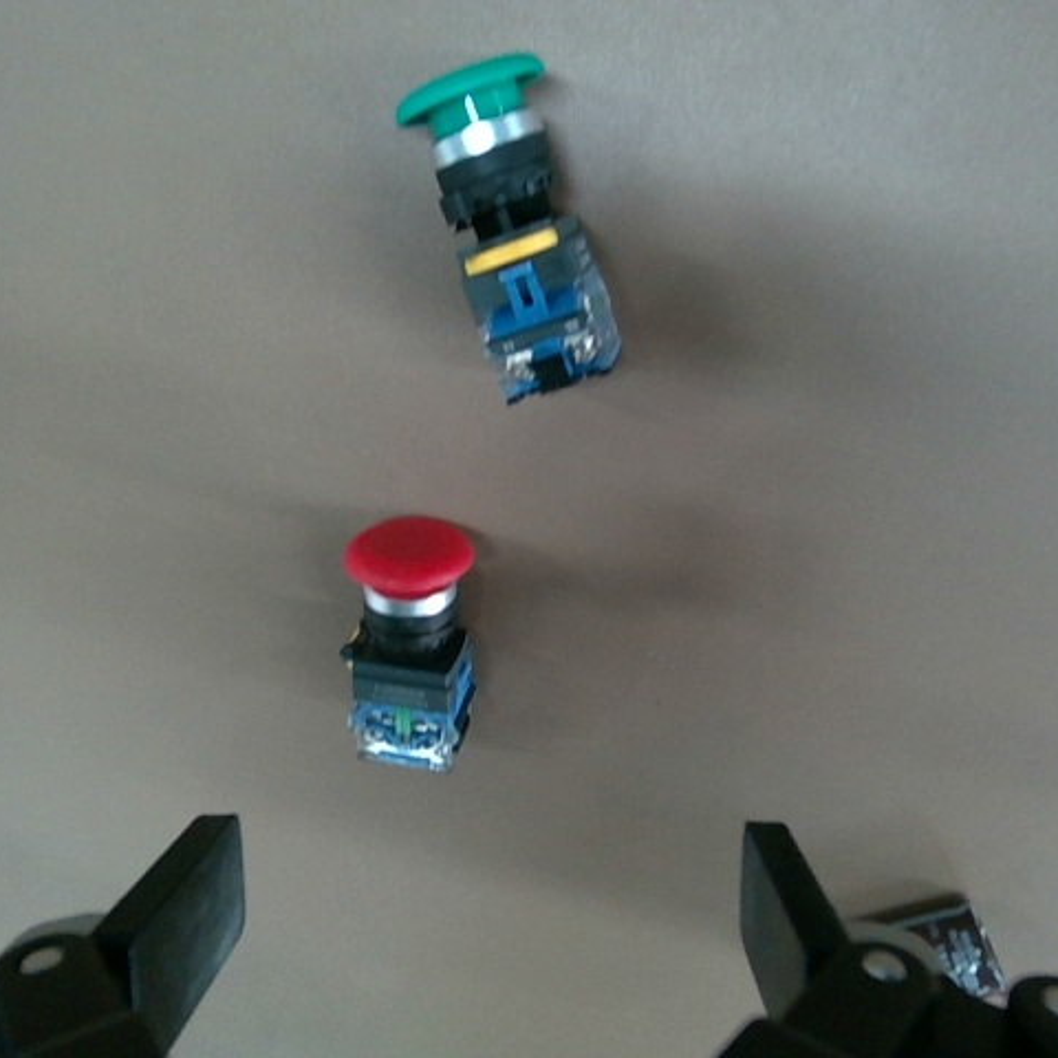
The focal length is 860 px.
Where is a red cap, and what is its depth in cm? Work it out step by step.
Pixel: (402, 556)
Endpoints: (344, 557), (472, 557)
Size in the image = 472 - 344 = 128 px
Real size ≈ 3.8 cm
Distance = focal length · real size / size in the image = 860 · 3.8 / 128 = 25.5 cm
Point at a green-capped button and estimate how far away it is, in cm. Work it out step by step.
Pixel: (486, 89)
Endpoints: (400, 122), (542, 68)
Size in the image = √((542 - 400)² + (122 - 68)²) = 152 px
Real size ≈ 3.6 cm
Distance = focal length · real size / size in the image = 860 · 3.6 / 152 = 20.4 cm
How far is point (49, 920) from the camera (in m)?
0.39
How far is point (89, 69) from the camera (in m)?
0.23
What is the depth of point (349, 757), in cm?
32.3
